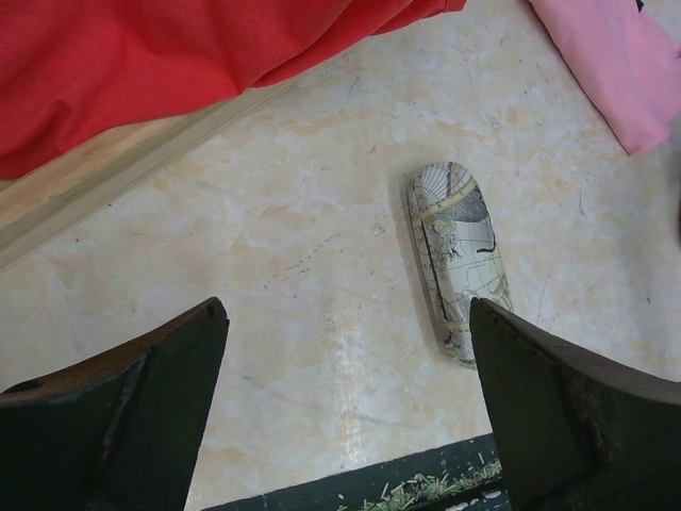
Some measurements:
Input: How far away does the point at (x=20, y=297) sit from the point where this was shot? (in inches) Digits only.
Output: 8.8
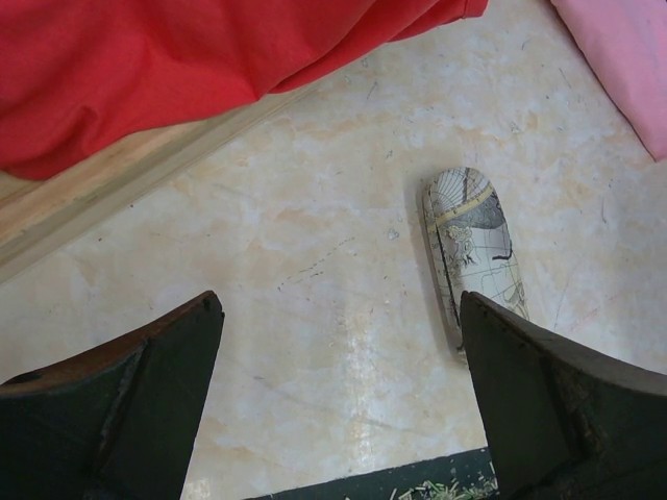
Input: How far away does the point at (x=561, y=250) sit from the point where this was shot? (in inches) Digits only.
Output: 14.5
